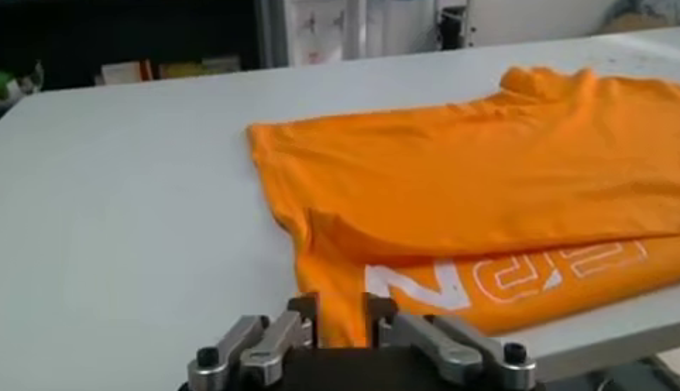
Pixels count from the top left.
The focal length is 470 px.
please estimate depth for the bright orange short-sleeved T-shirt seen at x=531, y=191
The bright orange short-sleeved T-shirt seen at x=531, y=191 sits about 37.8 centimeters away.
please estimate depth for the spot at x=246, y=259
The spot at x=246, y=259 sits about 31.6 centimeters away.
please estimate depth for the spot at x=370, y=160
The spot at x=370, y=160 sits about 43.4 centimeters away.
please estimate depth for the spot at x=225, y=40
The spot at x=225, y=40 sits about 187.1 centimeters away.
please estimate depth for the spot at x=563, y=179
The spot at x=563, y=179 sits about 39.2 centimeters away.
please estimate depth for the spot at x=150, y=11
The spot at x=150, y=11 sits about 175.2 centimeters away.
